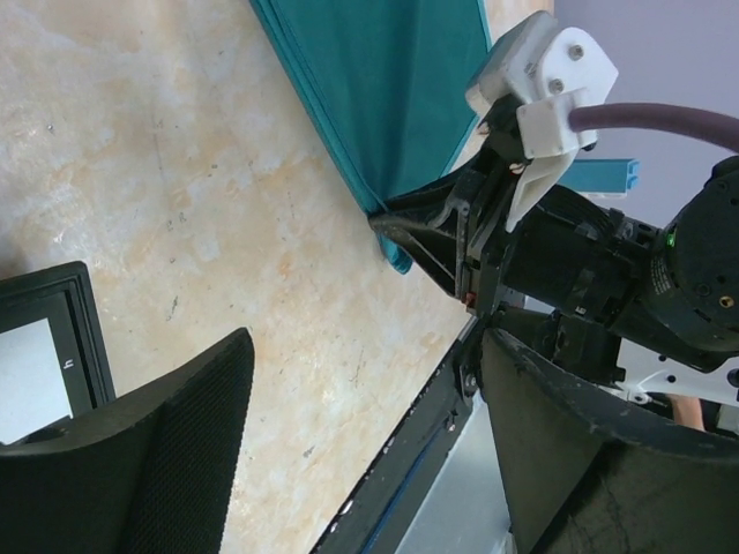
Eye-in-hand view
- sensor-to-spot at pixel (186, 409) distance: 10 cm
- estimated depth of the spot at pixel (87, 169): 18 cm
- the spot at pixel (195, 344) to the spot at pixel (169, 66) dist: 12 cm
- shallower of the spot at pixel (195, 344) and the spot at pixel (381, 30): The spot at pixel (195, 344)
